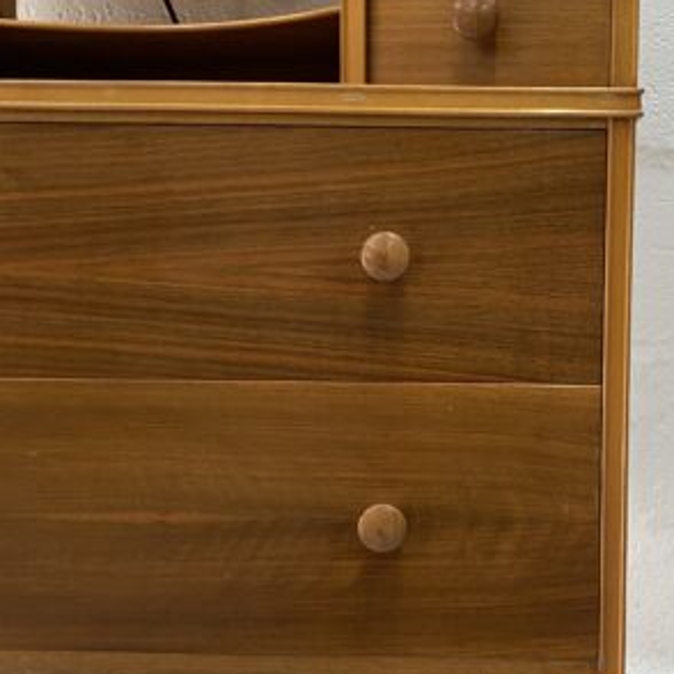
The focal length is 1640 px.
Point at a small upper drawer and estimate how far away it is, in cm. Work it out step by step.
Pixel: (491, 19)
Opposite edges: (367, 24), (610, 14)
Size in pixels = √((610 − 367)² + (24 − 14)²) = 243 px
Physical size ≈ 20.7 cm
Distance = focal length × physical size / size in pixels = 1640 × 20.7 / 243 = 139.7 cm
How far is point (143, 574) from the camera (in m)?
1.40
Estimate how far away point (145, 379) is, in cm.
138.8
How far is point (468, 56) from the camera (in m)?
1.40
